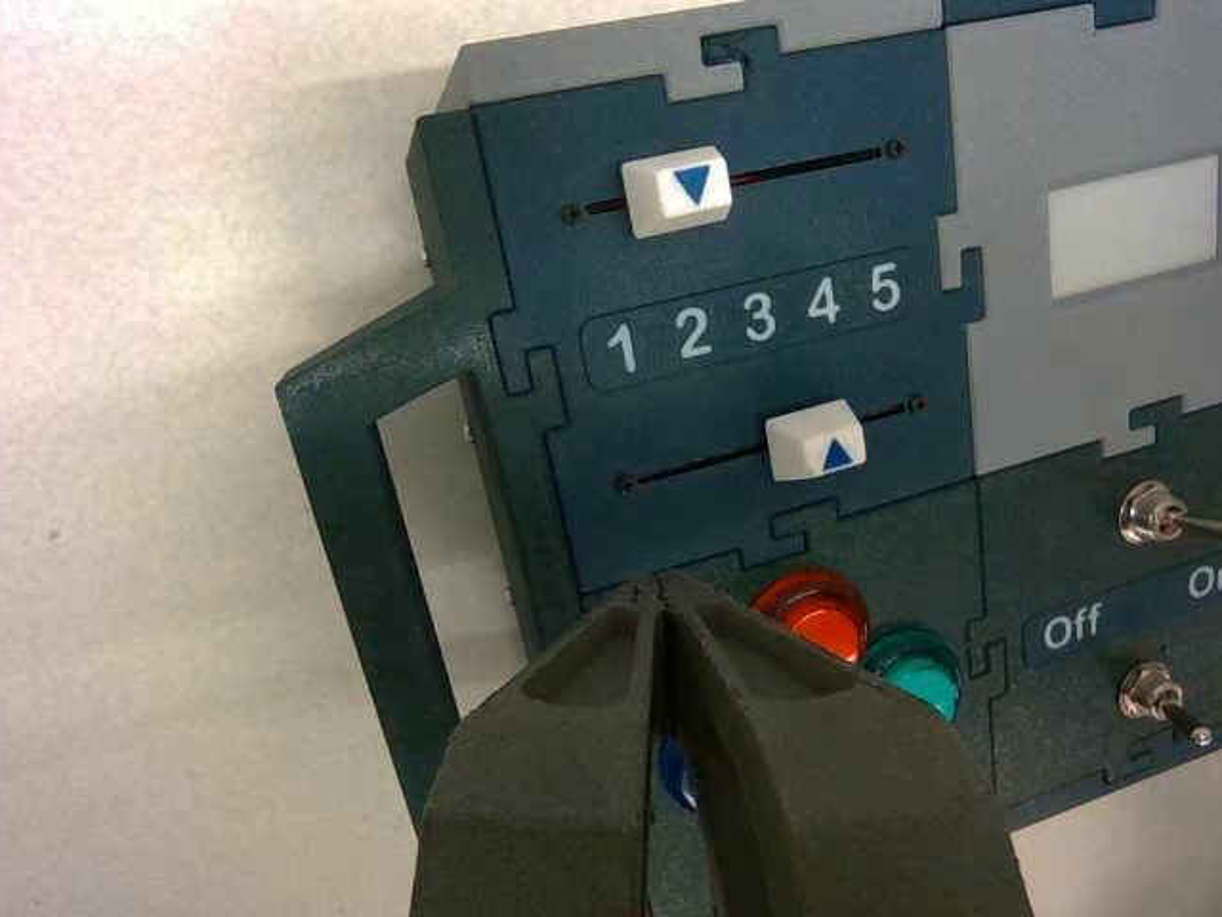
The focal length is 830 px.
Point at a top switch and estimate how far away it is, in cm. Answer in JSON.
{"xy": [676, 186], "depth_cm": 15.7}
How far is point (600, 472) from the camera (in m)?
0.18
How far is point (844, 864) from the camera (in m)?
0.07
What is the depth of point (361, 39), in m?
0.21
